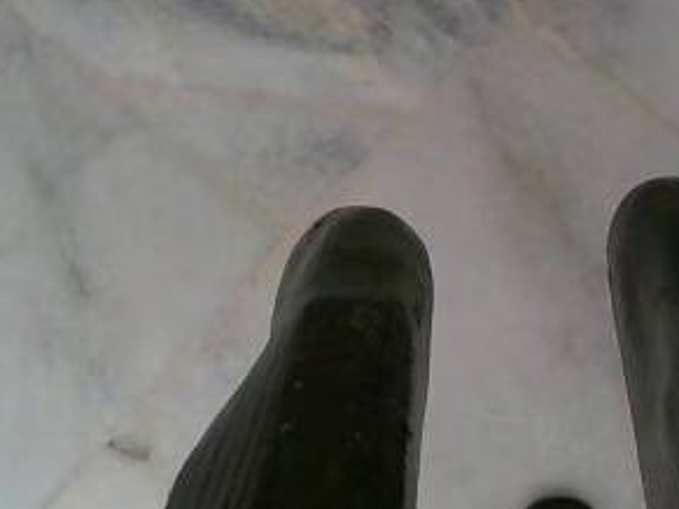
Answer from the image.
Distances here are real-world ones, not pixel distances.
Question: How far are the point at (239, 122) and the point at (1, 339) from each other?
Answer: The distance is about 229 mm.

Question: How far are the point at (236, 180) and the point at (598, 78) from each other?
Answer: The distance is about 276 mm.

Question: How far are the point at (325, 134) and the point at (516, 258) from each other?
Answer: The distance is about 167 mm.

Question: From where this photo was taken, how far away is the point at (1, 339)?
Answer: It's roughly 718 mm from the lens.

Question: How far does the point at (516, 258) lie from the point of view of this shot?
Answer: Somewhere near 662 mm.

Question: Please report the distance between the lens and the point at (236, 180).
Answer: It's about 707 mm away.

